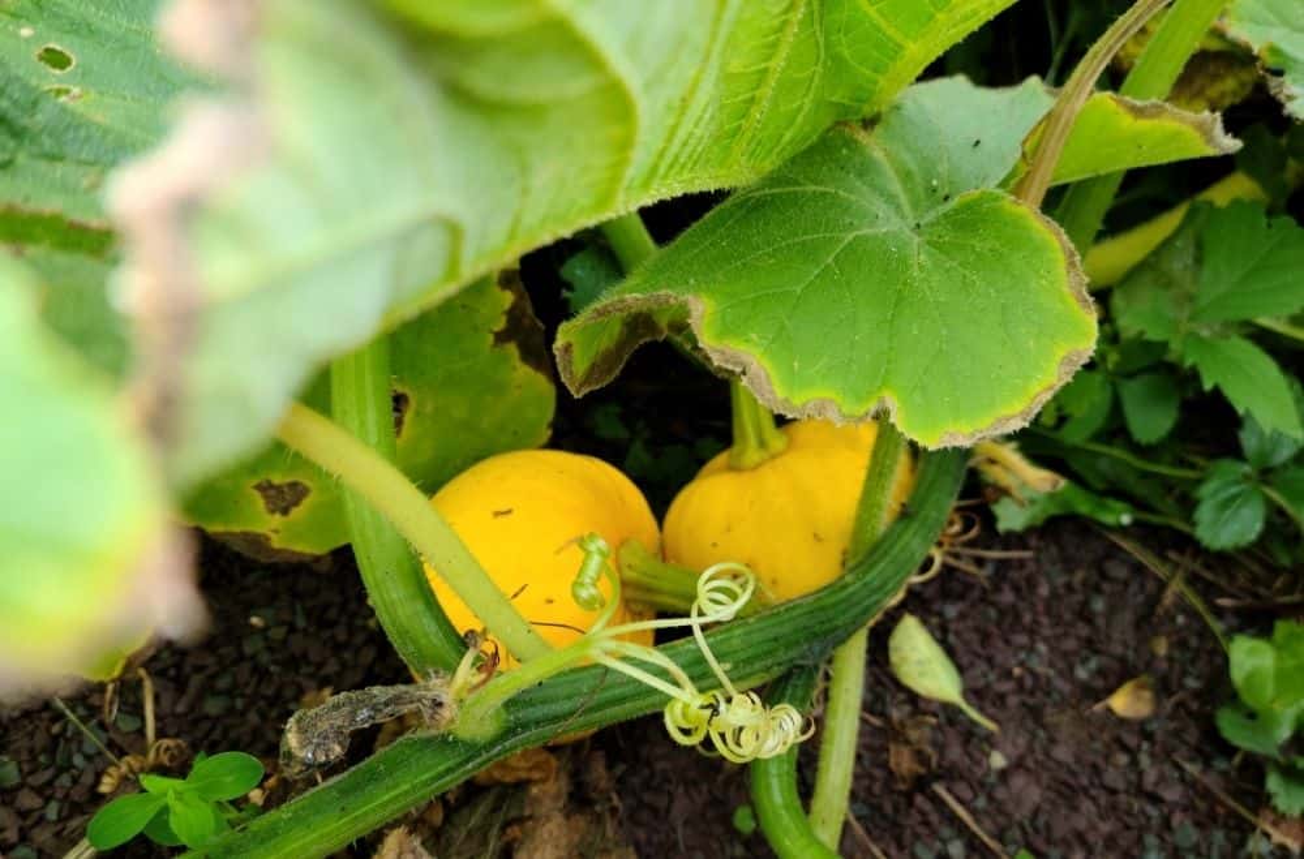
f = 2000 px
### So how far away from us is the small pumpkin located at column 781, row 509 in this picture? Tell me briefly.
Approximately 34.1 inches.

### How far off is the coiled tendril located at column 686, row 701 from whoever took this picture? Tell me briefly.
Depth: 26.0 inches.

### Seen from the camera, which is farther off, the large squash leaf located at column 874, row 278 or the spot at pixel column 162, row 295? Tell me briefly.
The large squash leaf located at column 874, row 278.

### Can you tell how far the spot at pixel column 192, row 184 is from the camera? Tell me briefly.
Estimated at 16.7 inches.

### i need the depth for the spot at pixel column 921, row 183
Tell me briefly.
Estimated at 29.1 inches.

